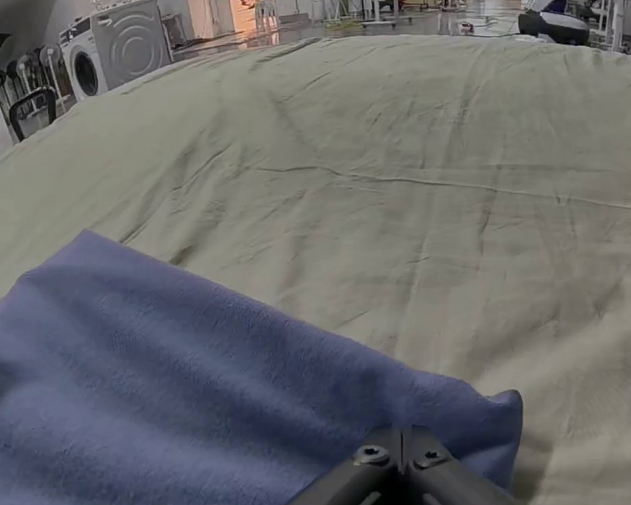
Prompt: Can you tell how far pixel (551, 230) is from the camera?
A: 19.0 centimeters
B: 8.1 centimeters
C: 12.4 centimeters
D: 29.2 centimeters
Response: A: 19.0 centimeters

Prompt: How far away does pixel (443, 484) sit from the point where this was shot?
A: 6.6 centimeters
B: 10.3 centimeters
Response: A: 6.6 centimeters

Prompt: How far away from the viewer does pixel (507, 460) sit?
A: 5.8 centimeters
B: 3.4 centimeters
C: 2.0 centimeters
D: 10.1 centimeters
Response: D: 10.1 centimeters

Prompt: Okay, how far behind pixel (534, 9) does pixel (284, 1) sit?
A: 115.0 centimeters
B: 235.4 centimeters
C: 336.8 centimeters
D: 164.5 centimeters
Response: C: 336.8 centimeters

